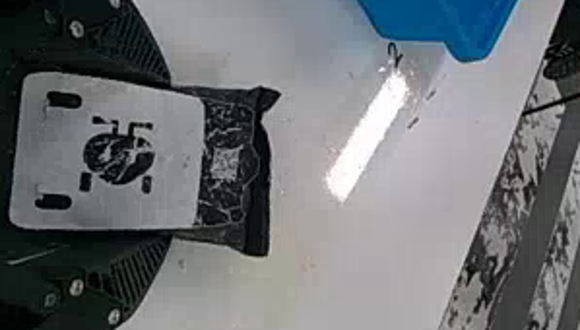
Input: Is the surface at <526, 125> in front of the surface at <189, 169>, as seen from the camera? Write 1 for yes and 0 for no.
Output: 0
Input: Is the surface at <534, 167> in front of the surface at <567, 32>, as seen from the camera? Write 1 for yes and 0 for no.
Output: 0
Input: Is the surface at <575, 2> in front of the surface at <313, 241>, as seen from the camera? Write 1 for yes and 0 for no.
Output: 0
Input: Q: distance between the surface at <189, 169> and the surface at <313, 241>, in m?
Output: 0.12 m
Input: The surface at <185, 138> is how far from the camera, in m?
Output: 0.18 m
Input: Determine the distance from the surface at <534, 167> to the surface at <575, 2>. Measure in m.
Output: 1.13 m
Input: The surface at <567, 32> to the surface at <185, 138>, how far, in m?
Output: 1.66 m
